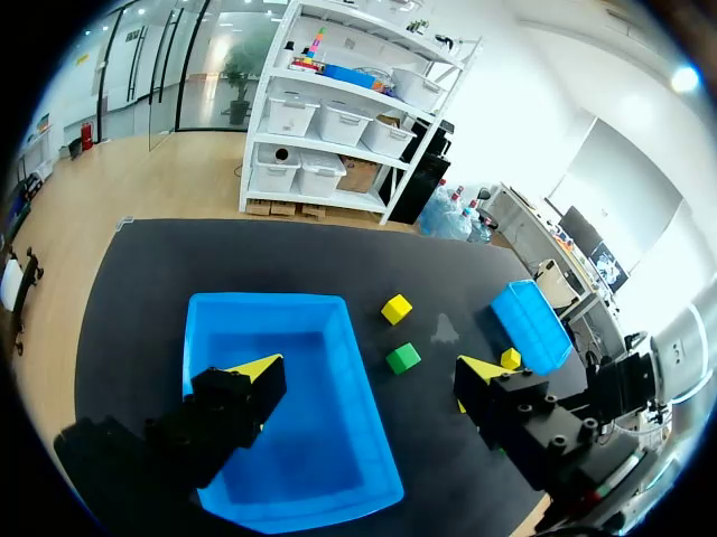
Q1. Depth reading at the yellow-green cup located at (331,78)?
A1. I can't see the yellow-green cup here.

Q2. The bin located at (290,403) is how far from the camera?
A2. Seen from the camera, the bin located at (290,403) lies at a depth of 8.8 inches.

